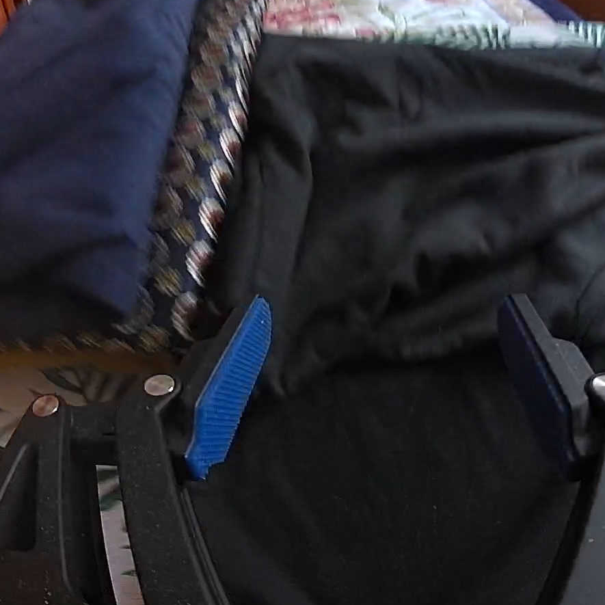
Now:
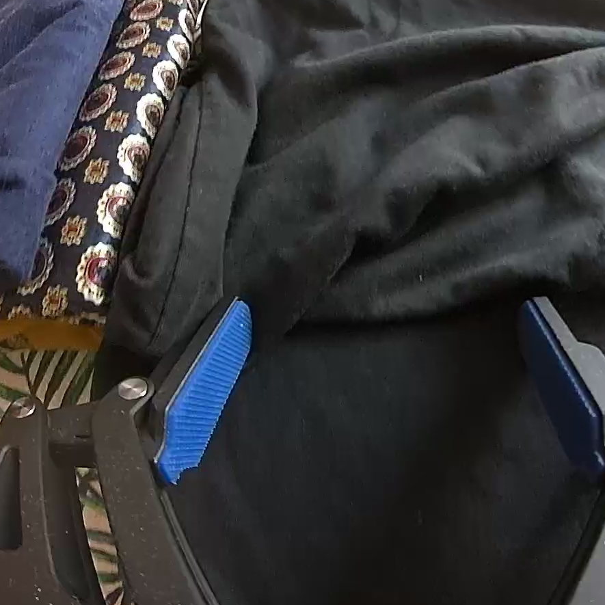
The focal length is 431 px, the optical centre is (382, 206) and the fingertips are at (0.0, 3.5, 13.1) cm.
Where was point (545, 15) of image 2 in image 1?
[547, 101]
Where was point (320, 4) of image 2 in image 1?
[357, 83]
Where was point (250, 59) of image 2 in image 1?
[302, 133]
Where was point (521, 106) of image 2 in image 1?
[521, 191]
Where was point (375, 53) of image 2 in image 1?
[404, 135]
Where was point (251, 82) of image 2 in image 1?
[305, 156]
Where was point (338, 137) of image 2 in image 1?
[375, 208]
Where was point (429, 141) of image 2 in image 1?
[448, 217]
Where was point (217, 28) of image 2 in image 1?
[269, 100]
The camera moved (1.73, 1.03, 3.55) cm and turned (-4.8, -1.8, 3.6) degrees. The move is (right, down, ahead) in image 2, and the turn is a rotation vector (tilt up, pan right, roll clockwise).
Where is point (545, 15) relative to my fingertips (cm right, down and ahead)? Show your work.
In image 1: (547, 101)
Lens distortion: too large to triangulate
Depth by eye ≈ 19.4 cm
Right of the camera ≈ 8.3 cm
Down from the camera ≈ -9.8 cm
Offset = (right, down, depth) − fingertips = (8.3, -9.8, 19.4) − (0.0, 3.5, 13.1) = (8.3, -13.3, 6.3) cm
Is that point where the fingertips would close? no
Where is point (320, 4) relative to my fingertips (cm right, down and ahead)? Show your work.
In image 1: (357, 83)
Lens distortion: too large to triangulate
Depth by eye ≈ 18.4 cm
Right of the camera ≈ -2.9 cm
Down from the camera ≈ -9.5 cm
Offset = (right, down, depth) − fingertips = (-2.9, -9.5, 18.4) − (0.0, 3.5, 13.1) = (-2.9, -13.0, 5.3) cm
Is that point where the fingertips would close? no
